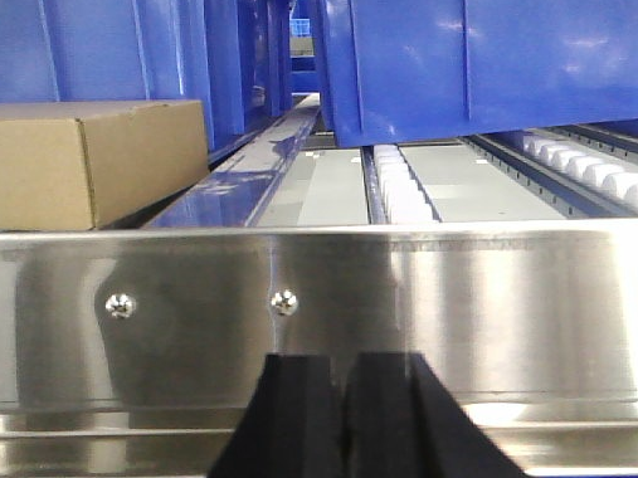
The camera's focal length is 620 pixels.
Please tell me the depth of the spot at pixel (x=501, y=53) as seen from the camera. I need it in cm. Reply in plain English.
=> The image puts the spot at pixel (x=501, y=53) at a depth of 53.9 centimetres.
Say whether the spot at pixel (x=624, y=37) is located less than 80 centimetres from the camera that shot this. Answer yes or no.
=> yes
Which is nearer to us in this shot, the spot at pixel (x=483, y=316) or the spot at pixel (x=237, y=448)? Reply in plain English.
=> In this photo, of the spot at pixel (x=483, y=316) and the spot at pixel (x=237, y=448), the one closer to the camera is the spot at pixel (x=237, y=448).
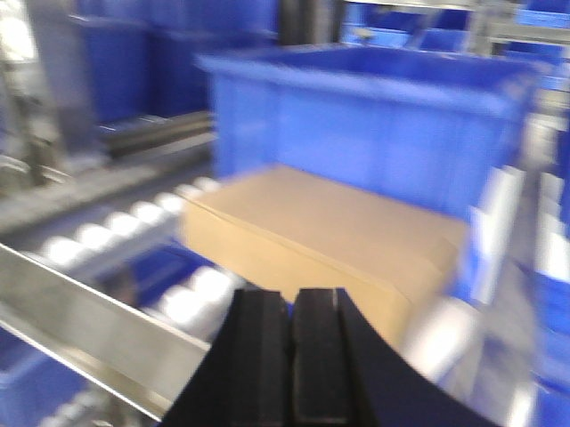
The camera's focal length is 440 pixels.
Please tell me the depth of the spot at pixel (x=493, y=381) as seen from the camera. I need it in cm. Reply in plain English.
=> The image puts the spot at pixel (x=493, y=381) at a depth of 29.1 centimetres.
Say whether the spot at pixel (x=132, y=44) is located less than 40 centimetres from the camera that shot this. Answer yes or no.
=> no
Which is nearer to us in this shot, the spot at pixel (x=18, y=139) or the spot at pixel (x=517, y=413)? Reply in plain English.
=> In this photo, of the spot at pixel (x=18, y=139) and the spot at pixel (x=517, y=413), the one closer to the camera is the spot at pixel (x=517, y=413).
